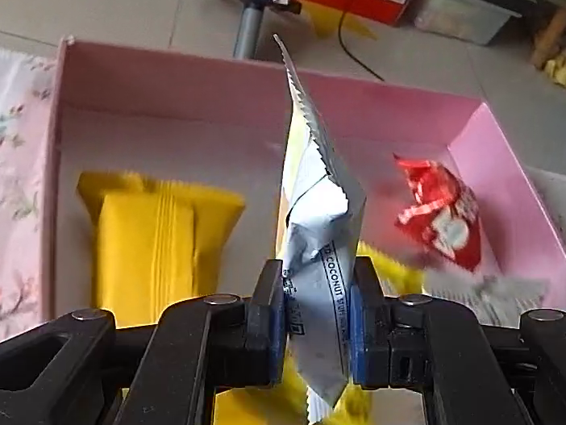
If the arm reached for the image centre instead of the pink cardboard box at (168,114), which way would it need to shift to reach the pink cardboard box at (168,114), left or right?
left
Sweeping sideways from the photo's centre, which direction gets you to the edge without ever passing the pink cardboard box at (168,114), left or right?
right
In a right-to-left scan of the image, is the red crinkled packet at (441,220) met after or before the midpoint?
before
